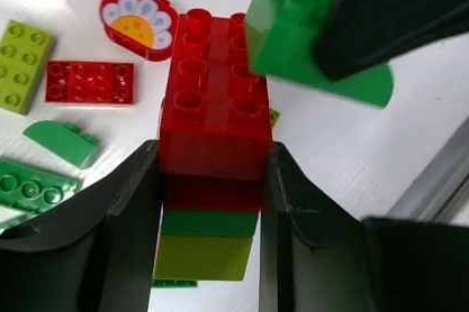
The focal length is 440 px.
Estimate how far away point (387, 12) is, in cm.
11.6
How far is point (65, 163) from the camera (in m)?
0.330
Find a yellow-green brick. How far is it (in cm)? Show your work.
Pixel: (12, 78)
Endpoints: (1, 108), (31, 26)
Apparent size = √((31 - 1)² + (108 - 26)²) = 87 px
Physical size ≈ 6.3 cm
Depth = focal length × physical size / apparent size = 440 × 6.3 / 87 = 31.9 cm
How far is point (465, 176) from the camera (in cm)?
37.9
